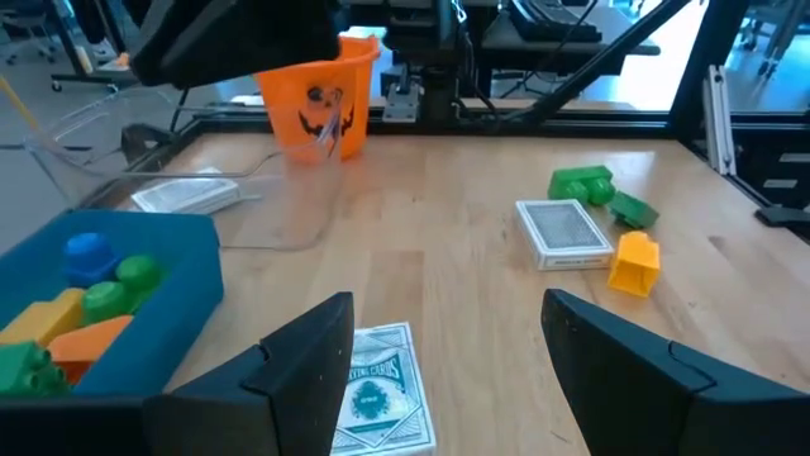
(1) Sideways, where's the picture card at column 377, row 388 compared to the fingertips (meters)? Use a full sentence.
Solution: The sideways correction needed to align the end effector with the picture card at column 377, row 388 is 0.029 m to the left.
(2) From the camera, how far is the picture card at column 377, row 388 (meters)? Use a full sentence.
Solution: The distance between the lens and the picture card at column 377, row 388 is 0.247 m.
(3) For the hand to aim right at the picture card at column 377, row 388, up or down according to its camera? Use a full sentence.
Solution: Per the wrist feed, pointing the jaws at the picture card at column 377, row 388 needs a move down.
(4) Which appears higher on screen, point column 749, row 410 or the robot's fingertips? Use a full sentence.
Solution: The robot's fingertips are higher in the photo.
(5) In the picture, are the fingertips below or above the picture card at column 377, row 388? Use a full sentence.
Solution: The fingertips appear above the picture card at column 377, row 388 in the picture.
